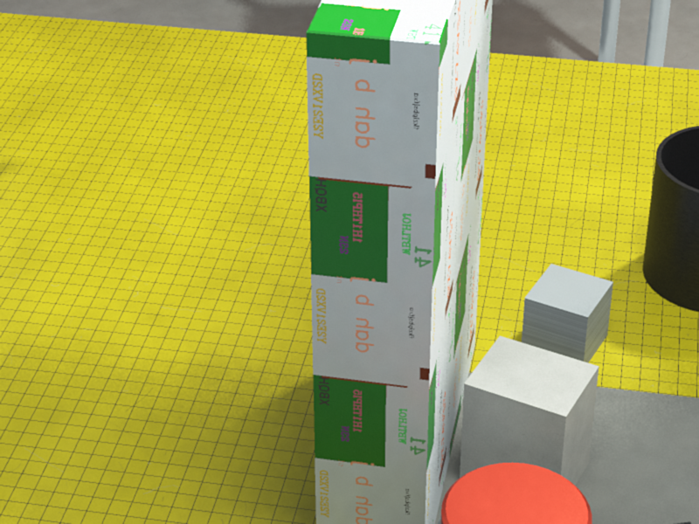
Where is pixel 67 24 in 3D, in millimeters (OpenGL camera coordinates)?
(-236, 199, -1384)

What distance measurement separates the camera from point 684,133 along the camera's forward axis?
106.5 cm

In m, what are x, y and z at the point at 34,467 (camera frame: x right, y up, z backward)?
(-0.178, -0.116, -0.932)

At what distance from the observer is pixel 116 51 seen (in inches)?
52.91

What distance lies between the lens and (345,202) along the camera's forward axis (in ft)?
2.414

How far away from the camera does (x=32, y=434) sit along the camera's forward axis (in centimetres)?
95.5

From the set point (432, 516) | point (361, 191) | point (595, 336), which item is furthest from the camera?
point (595, 336)

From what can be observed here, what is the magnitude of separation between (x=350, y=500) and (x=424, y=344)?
0.111 m

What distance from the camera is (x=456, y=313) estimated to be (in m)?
0.879

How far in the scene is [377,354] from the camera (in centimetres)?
78.1

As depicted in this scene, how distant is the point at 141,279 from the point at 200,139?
0.182 metres

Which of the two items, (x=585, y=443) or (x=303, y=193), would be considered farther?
(x=303, y=193)

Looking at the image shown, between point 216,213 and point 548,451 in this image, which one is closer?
point 548,451

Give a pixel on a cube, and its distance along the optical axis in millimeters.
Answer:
(567,313), 984 millimeters

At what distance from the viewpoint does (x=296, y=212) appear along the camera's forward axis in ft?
3.762

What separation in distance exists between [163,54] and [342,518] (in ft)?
1.955

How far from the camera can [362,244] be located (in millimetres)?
747

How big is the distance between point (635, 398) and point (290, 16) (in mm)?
2146
